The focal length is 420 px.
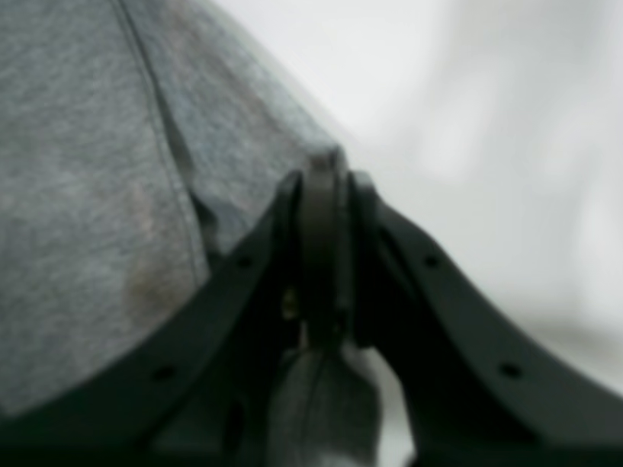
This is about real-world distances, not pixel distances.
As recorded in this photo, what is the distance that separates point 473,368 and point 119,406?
0.047 metres

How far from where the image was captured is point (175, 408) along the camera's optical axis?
0.055 meters

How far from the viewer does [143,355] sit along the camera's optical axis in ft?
0.211

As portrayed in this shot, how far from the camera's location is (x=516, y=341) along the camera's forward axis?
0.063 m

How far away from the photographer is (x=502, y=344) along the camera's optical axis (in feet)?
0.203

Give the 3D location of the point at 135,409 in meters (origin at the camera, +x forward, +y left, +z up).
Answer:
(0.054, 0.022, -0.022)

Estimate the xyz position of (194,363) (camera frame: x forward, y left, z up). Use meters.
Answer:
(0.062, 0.017, -0.019)

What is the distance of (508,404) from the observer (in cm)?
5.2

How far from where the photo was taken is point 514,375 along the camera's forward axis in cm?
5.8

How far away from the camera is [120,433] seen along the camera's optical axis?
51 mm

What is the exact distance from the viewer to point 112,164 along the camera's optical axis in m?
0.136

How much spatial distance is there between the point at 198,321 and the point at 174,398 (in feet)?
0.055

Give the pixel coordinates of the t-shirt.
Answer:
(17, 177)
